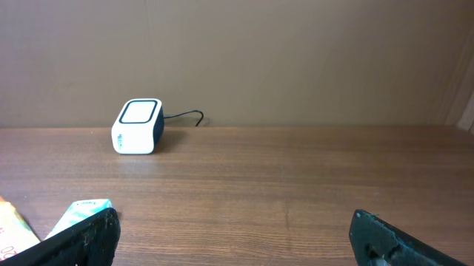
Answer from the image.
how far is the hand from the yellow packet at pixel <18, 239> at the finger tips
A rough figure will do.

~35 cm

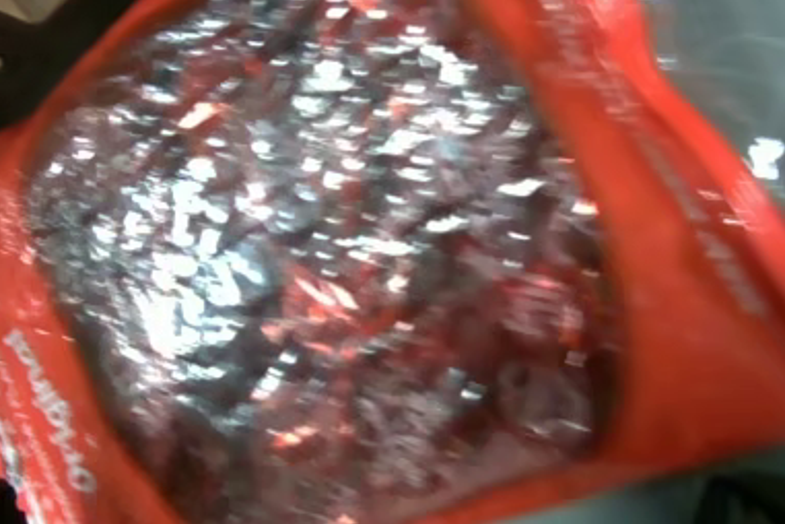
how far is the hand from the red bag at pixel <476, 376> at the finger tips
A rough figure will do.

~3 cm

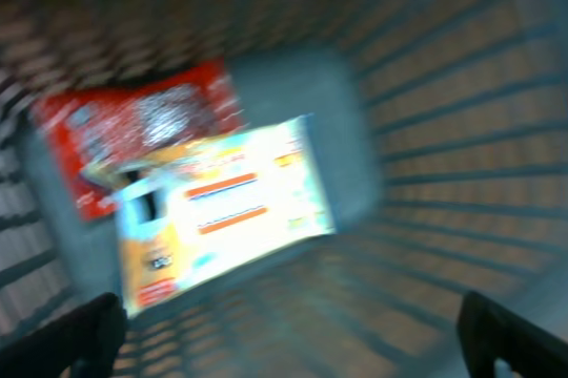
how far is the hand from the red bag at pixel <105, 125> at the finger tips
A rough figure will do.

~27 cm

